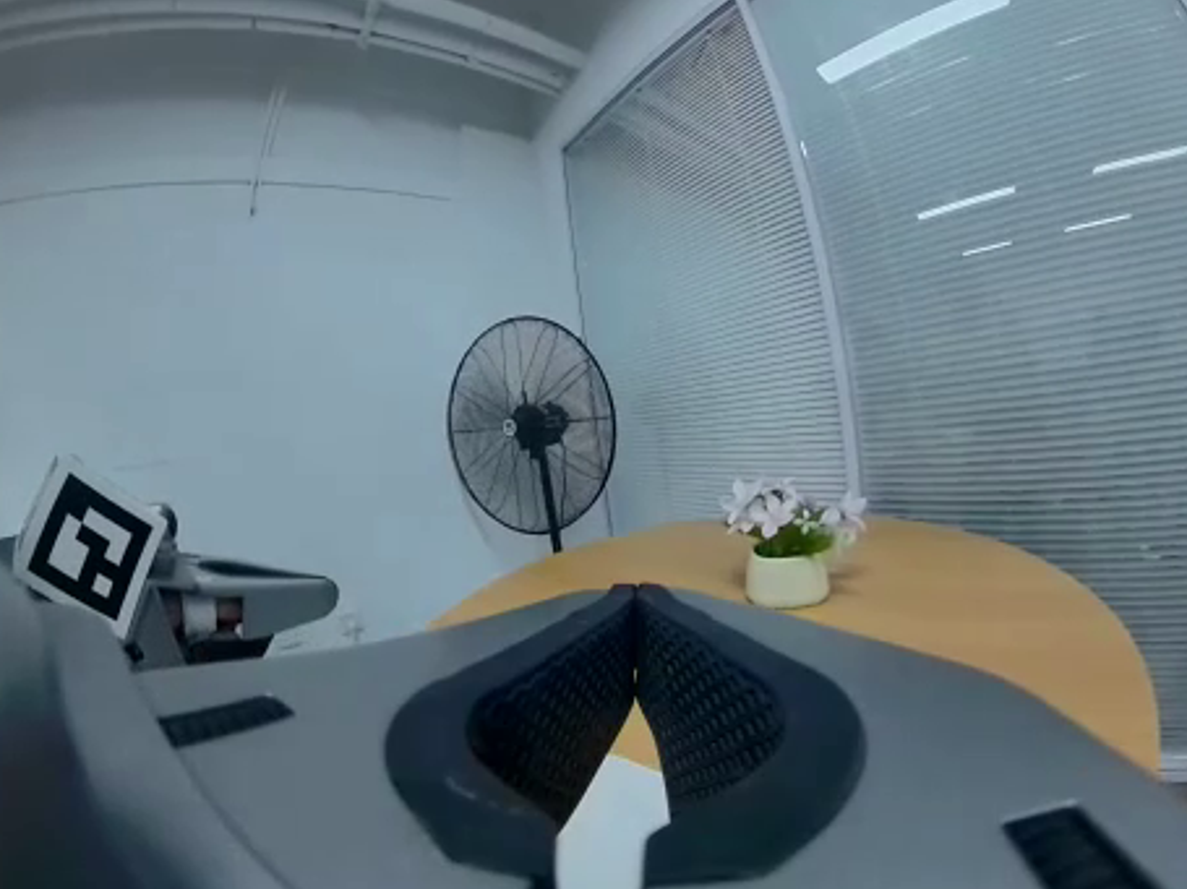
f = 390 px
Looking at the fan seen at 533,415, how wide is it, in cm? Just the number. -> 64.6
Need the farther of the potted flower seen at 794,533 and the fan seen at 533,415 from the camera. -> fan
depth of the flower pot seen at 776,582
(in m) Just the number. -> 0.525
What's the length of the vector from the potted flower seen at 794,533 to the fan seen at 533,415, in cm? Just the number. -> 108.3
